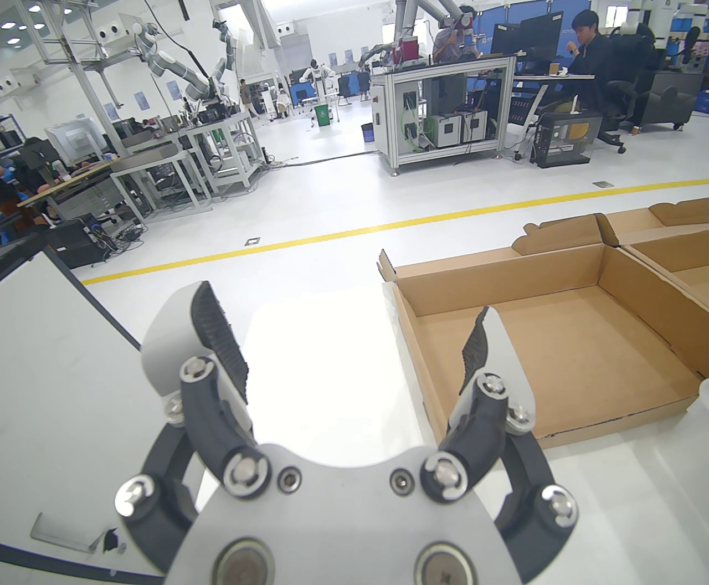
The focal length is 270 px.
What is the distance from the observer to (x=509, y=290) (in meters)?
0.389

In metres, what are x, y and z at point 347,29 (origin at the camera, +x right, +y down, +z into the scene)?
(0.030, -5.616, 5.243)

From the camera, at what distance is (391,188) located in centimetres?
260.5

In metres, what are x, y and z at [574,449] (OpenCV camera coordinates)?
(0.221, 0.148, 0.239)

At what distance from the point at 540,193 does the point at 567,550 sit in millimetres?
2562

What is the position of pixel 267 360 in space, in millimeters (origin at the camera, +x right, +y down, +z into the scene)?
(-116, 97, 393)

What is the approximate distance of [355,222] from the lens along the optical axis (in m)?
2.206

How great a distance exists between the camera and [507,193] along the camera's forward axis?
2.154 meters

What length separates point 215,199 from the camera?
3294 millimetres

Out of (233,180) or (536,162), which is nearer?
(536,162)

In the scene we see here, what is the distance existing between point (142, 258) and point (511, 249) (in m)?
2.883

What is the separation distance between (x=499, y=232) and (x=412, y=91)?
5.745ft

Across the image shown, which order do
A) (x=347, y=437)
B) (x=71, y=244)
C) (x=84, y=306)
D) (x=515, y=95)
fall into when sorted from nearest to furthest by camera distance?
1. (x=347, y=437)
2. (x=84, y=306)
3. (x=71, y=244)
4. (x=515, y=95)

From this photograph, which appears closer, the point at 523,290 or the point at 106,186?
the point at 523,290

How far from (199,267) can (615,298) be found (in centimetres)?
231.3

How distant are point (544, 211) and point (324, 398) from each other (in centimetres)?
224.5

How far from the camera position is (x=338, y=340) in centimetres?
39.7

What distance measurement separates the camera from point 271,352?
0.405 m

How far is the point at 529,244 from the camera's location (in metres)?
0.553

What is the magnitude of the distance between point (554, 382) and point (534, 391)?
0.028m

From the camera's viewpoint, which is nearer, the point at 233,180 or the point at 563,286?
the point at 563,286

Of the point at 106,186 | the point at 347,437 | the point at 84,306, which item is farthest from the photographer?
the point at 106,186

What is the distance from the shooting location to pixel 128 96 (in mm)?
4925
